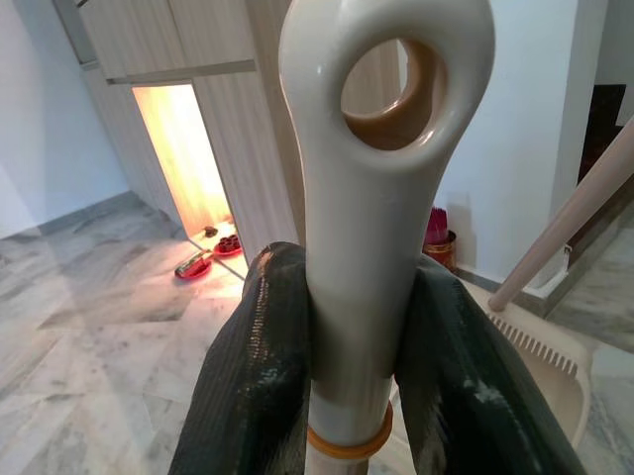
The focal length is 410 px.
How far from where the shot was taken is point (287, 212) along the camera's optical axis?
3.253 ft

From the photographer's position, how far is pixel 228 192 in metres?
1.23

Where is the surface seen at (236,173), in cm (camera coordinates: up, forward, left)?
(17.3, 112.2, 23.7)

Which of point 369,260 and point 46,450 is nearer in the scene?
point 369,260

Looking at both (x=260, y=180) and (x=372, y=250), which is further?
(x=260, y=180)

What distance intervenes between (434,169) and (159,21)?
4.141 feet

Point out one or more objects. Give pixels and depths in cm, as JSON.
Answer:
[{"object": "cream brush handle", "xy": [372, 197], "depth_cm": 6.2}]

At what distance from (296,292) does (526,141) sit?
0.97 metres

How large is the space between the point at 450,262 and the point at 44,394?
1196 millimetres

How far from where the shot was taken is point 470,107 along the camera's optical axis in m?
0.06

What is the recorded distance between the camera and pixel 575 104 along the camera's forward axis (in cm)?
83.4

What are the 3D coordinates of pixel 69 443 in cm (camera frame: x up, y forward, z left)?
(-50.5, 97.3, 61.0)

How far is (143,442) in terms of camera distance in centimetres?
94.2

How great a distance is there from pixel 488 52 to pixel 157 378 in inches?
48.41

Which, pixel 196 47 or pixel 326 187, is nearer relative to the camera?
pixel 326 187

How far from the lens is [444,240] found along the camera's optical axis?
3.550 ft

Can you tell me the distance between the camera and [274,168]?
945 millimetres

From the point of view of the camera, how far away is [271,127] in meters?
0.88
